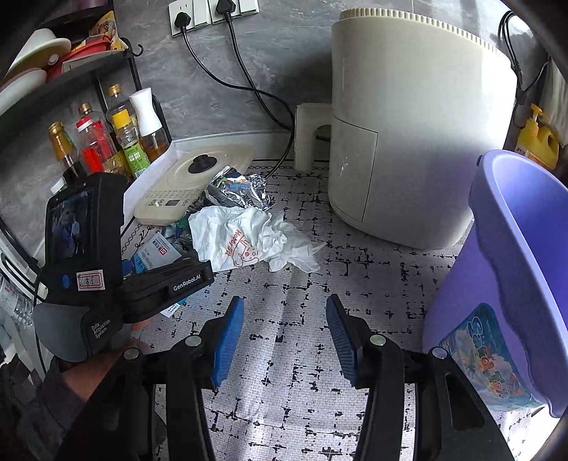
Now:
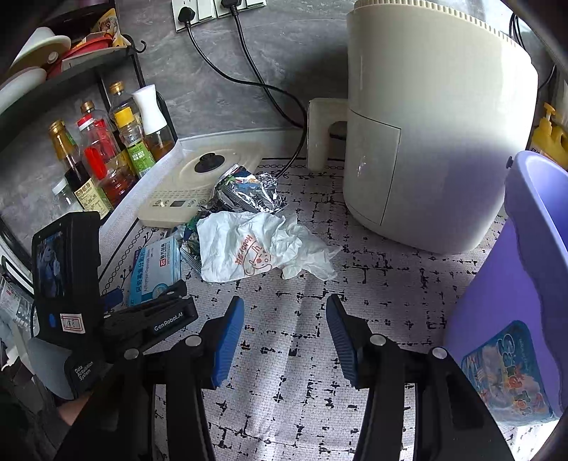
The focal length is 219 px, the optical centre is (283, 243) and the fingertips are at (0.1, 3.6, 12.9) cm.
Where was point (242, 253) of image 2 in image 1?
[231, 246]
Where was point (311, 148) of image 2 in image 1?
[298, 150]
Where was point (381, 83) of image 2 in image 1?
[360, 90]
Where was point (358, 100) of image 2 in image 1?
[340, 106]
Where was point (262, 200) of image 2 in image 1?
[251, 200]
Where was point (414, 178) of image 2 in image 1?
[392, 177]
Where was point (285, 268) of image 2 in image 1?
[271, 261]
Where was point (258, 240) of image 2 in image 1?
[247, 235]
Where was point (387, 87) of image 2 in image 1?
[366, 94]
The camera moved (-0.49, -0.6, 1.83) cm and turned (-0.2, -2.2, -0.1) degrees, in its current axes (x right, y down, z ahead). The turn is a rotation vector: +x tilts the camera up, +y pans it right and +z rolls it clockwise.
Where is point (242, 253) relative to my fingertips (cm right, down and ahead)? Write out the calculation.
Match in image 1: (231, 246)
Lens distortion: small
Without the rotation = (231, 246) rotated by (0.2, 2.2, 0.1) degrees = (240, 245)
Parallax in y = 245 - 253 = -8 px, too small to triangulate
Depth ≈ 21.0 cm
Right of the camera = (x - centre x) × depth / focal length = (242 - 283) × 21.0 / 219 = -3.9 cm
Down from the camera = (y - centre y) × depth / focal length = (253 - 243) × 21.0 / 219 = 1.0 cm
From the fingertips = (right, down, depth) - fingertips = (-3.9, 1.0, 21.0) - (0.1, 3.6, 12.9) = (-4.0, -2.6, 8.1) cm
Would closing now pinch that exact spot? no
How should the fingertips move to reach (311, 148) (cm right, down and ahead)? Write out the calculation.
Match in image 1: (298, 150)
Lens distortion: small
Without the rotation = (298, 150) rotated by (0.2, 2.2, 0.1) degrees = (307, 149)
Parallax in x = 307 - 311 = -4 px, too small to triangulate
Depth ≈ 28.3 cm
Right of the camera ≈ 3.8 cm
Down from the camera ≈ -13.2 cm
From the fingertips = (right, down, depth) - fingertips = (3.8, -13.2, 28.3) - (0.1, 3.6, 12.9) = (3.7, -16.8, 15.4) cm
Would closing now pinch that exact spot? no
